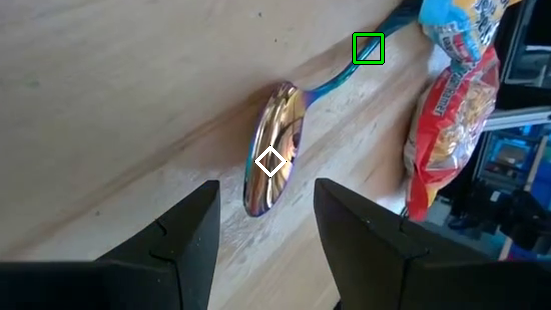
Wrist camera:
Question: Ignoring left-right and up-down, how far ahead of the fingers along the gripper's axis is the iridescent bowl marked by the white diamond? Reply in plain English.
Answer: In the gripper's forward direction, the gap from the tips to the iridescent bowl marked by the white diamond measures 0.6 in.

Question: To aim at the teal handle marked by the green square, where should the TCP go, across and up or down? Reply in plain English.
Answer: Getting the TCP in line with the teal handle marked by the green square takes 2.5 in to the right and 1.5 in up.

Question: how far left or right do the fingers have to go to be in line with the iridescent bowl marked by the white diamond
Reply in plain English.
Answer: The off-center distance of the iridescent bowl marked by the white diamond from the gripper centerline is 0.1 in to the right.

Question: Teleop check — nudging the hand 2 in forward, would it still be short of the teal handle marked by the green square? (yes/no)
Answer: Yes

